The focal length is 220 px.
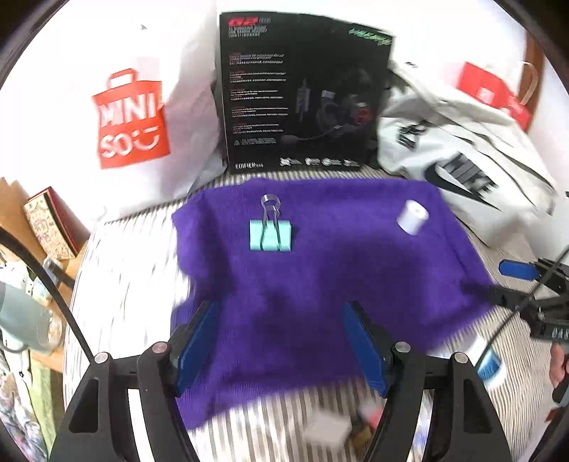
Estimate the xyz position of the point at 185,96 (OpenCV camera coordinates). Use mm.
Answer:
(-91, -144, 158)

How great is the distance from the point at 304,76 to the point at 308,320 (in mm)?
264

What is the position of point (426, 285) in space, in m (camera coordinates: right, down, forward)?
(0.165, 0.044, 0.206)

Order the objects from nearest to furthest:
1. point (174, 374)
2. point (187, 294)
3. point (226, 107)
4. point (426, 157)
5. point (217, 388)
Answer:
point (174, 374)
point (217, 388)
point (187, 294)
point (226, 107)
point (426, 157)

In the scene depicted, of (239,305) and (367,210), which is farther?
(367,210)

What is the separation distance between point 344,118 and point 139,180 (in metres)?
0.267

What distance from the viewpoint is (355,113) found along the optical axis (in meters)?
0.242

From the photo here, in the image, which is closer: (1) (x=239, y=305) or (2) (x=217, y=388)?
(2) (x=217, y=388)

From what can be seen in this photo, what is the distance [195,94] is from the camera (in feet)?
0.551

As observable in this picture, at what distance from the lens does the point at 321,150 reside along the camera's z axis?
28.8 cm

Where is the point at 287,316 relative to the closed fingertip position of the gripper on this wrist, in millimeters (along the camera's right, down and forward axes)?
(6, 27, 55)

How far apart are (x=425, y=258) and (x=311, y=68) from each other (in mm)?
266

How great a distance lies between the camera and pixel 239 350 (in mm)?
163

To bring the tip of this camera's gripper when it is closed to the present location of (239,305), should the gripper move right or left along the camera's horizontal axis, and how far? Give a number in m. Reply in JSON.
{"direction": "left", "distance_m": 0.037}

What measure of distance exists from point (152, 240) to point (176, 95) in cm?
16.8

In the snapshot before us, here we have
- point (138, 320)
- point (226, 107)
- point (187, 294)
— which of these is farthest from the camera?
point (226, 107)

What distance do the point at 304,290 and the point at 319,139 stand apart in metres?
0.204

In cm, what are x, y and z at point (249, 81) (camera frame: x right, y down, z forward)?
(-3.6, -18.8, 19.6)

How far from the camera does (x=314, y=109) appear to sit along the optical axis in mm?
235

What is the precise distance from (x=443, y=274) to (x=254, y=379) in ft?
0.792

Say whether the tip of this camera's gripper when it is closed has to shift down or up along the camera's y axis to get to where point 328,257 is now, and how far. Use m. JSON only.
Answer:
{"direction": "up", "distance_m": 0.023}

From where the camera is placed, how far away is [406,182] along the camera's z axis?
0.863ft

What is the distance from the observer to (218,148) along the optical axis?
26.9 centimetres

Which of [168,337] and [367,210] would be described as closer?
[168,337]

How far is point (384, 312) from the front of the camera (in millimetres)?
189

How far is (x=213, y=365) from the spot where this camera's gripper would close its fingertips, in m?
0.069

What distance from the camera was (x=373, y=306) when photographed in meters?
0.193
